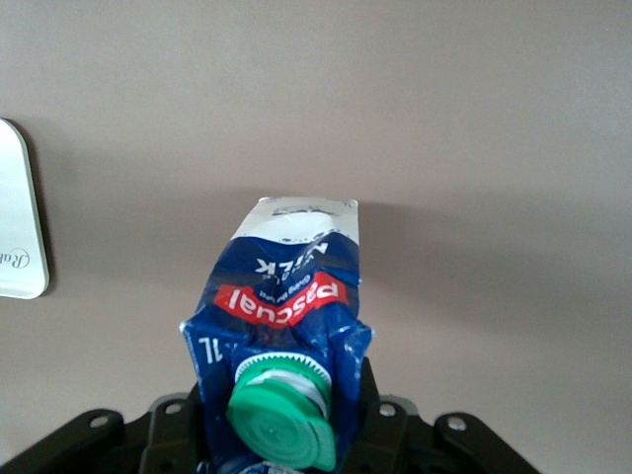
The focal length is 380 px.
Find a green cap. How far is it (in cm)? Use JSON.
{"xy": [279, 404], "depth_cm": 10.8}
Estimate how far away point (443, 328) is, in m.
0.425
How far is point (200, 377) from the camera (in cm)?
12.1
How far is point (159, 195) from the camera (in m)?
0.423
